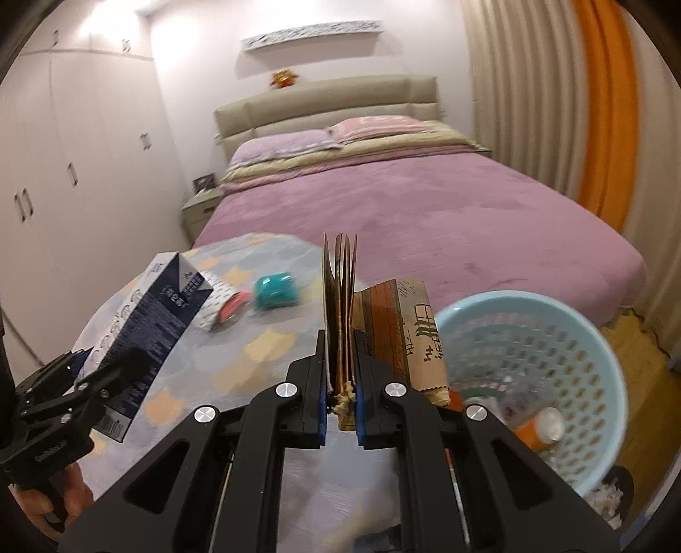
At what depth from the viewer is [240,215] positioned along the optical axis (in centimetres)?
110.8

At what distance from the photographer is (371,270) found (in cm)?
63.6

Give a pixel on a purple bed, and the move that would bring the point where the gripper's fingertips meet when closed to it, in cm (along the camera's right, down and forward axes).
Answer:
(426, 204), offset (30.6, -30.1, 76.2)

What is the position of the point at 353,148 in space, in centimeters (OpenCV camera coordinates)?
(7.0, -77.8, 144.6)

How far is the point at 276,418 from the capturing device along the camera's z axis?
0.06 meters

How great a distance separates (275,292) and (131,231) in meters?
1.59

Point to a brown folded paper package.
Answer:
(341, 306)

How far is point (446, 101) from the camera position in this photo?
6.272ft

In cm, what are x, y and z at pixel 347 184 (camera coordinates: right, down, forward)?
(2.7, -44.0, 118.7)

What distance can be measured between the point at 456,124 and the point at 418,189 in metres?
1.70

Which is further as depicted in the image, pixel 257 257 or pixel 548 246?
pixel 548 246

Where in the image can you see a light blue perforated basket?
(596, 340)

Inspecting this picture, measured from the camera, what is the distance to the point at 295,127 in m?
1.75

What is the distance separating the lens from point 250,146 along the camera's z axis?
4.884ft

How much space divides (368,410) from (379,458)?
13.3cm

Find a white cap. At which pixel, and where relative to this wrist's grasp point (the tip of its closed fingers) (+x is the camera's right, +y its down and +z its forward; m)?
(541,430), offset (0.254, 0.158, 0.089)

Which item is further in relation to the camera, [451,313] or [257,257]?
[257,257]

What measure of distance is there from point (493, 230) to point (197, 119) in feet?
7.77

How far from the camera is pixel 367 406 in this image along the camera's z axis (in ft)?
0.24

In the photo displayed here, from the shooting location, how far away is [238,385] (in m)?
0.23

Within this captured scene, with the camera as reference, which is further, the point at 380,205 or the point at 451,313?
the point at 380,205
